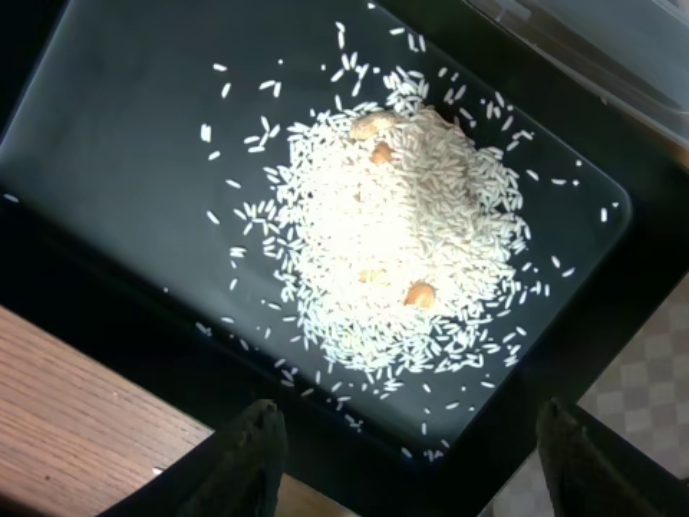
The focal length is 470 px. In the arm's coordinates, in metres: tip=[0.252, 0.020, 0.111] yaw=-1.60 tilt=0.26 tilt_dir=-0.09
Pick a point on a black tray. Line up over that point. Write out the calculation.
Black tray: pixel (108, 310)
Spot straight below the gripper: (400, 283)
Error right in the picture ≈ -0.129 m
Error up in the picture ≈ -0.013 m
Picture right, in the arm's axes = (cos(yaw), sin(yaw)) = (cos(-1.60), sin(-1.60)) = (-0.029, -1.000)
Picture up, in the arm's axes = (-sin(yaw), cos(yaw)) = (1.000, -0.029)
Move = error right × picture right + error up × picture up = -0.129 × (-0.029, -1.000) + (-0.013) × (1.000, -0.029) = (-0.009, 0.129) m
Goal = tip + move = (0.252, 0.020) + (-0.009, 0.129) = (0.243, 0.149) m
Distance to move = √((-0.009)² + 0.129²) = 0.129 m
Lined up before the move (within 0.02 m)? 0.129 ≥ 0.02, so no
